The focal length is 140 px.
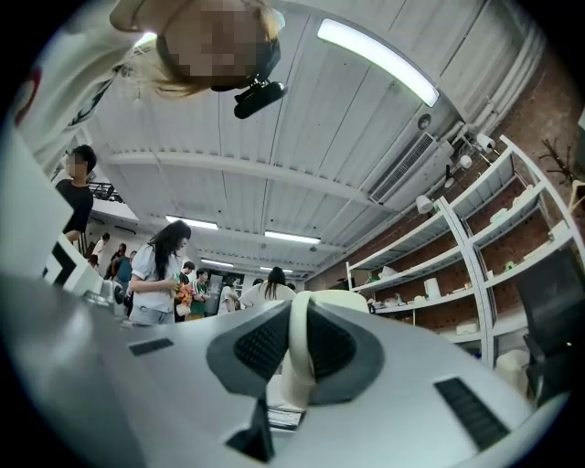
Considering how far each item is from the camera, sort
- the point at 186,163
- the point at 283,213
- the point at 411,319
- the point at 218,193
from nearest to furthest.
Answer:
1. the point at 411,319
2. the point at 186,163
3. the point at 218,193
4. the point at 283,213

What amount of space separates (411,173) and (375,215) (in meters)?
1.45

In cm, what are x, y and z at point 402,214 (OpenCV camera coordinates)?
(209.3, -35.4, 227.3)

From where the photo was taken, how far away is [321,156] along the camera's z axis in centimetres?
187.7

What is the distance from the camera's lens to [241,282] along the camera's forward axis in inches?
215.12

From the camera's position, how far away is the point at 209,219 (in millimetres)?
3297

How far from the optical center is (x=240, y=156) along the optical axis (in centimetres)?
188.7

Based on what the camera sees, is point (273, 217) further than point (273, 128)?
Yes

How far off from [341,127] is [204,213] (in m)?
3.40

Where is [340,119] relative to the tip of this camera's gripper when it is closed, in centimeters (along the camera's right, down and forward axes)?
(57.6, -147.7, 128.9)

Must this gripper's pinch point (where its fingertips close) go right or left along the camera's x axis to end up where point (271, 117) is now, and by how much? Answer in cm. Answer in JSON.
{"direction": "left", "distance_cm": 28.4}

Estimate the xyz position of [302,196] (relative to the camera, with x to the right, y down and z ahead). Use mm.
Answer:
(135, -693, 2625)

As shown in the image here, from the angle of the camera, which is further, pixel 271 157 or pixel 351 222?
pixel 351 222

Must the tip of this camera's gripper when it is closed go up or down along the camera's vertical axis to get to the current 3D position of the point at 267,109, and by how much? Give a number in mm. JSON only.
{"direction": "up", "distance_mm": 1555}

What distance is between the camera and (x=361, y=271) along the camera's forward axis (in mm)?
3263

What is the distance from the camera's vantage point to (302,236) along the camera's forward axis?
10.246 feet

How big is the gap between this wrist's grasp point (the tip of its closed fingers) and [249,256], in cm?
562.4

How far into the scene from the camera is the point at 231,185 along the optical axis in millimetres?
2365

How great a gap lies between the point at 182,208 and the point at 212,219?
2.763ft

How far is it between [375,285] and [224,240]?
4372 mm

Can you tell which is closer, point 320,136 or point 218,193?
point 320,136

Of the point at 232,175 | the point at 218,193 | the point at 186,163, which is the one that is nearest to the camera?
the point at 186,163

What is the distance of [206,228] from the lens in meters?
3.58

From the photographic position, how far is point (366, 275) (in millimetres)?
3078

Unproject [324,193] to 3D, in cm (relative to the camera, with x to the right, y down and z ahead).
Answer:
(56.3, -74.2, 251.6)

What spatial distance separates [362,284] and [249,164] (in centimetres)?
352.2

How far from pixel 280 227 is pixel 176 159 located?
2609 mm
